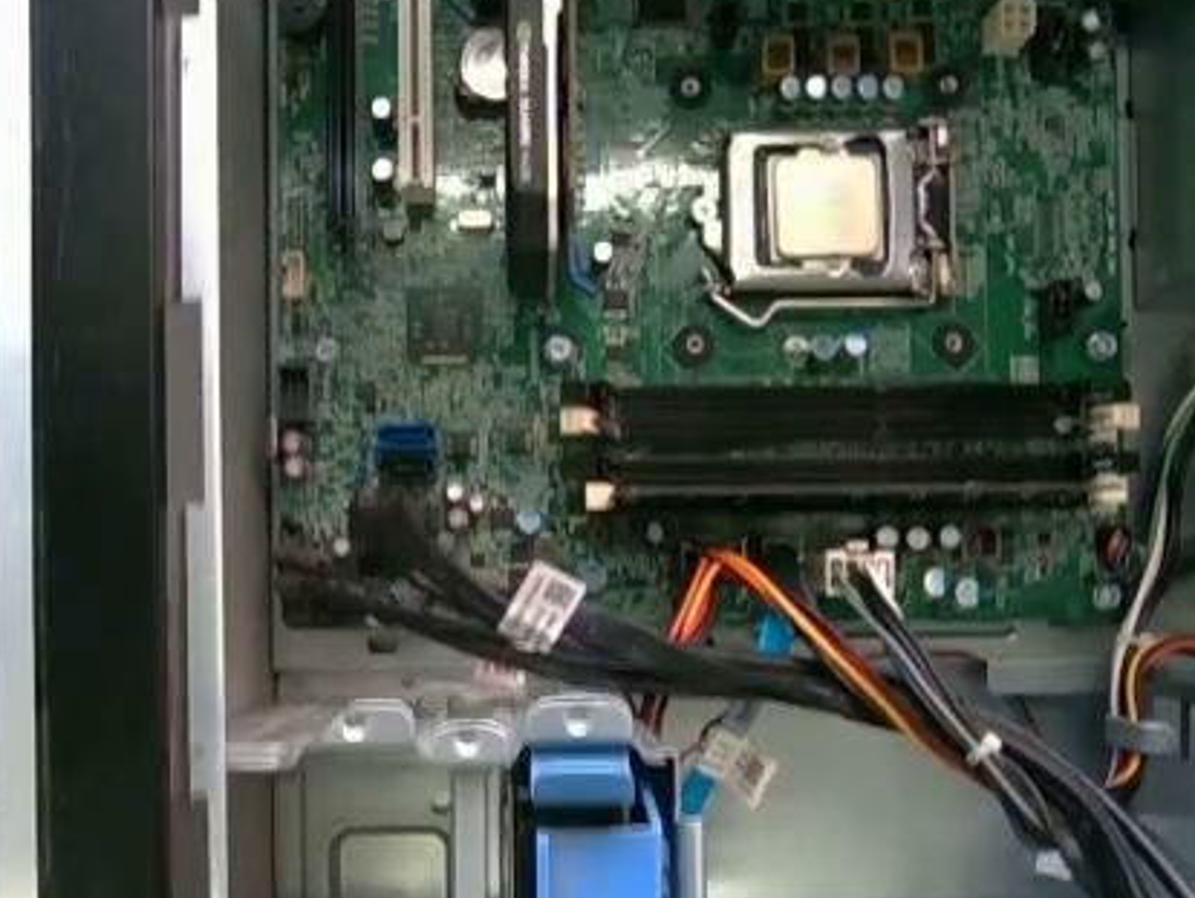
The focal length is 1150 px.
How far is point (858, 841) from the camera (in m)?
0.35
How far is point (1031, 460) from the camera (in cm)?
32.2
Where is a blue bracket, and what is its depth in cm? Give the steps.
Position in the image: (604, 876)
Opposite edges: (537, 872), (666, 869)
Apparent size = √((666 − 537)² + (872 − 869)²) = 129 px
True size ≈ 2.2 cm
Distance = focal length × true size ÷ apparent size = 1150 × 2.2 ÷ 129 = 19.6 cm
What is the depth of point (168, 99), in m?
0.17
